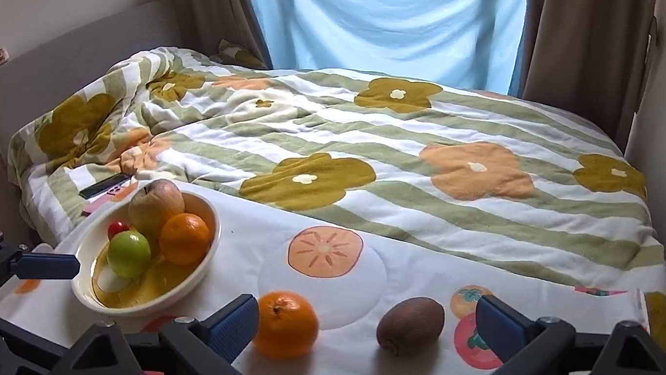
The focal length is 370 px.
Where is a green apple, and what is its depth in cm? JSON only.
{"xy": [129, 248], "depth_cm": 32.8}
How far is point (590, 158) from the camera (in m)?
0.91
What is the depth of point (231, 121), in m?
1.08
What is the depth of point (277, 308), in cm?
28.2
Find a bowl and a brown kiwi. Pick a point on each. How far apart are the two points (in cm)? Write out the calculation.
Bowl: pixel (94, 241), depth ~ 37.1 cm
Brown kiwi: pixel (413, 326), depth ~ 29.0 cm
Difference across the image ~ 38.6 cm
Depth difference = 37.1 - 29.0 = 8.1 cm
Distance = sqrt(difference across the image**2 + depth difference**2) = sqrt(38.6**2 + 8.1**2) = 39.4 cm
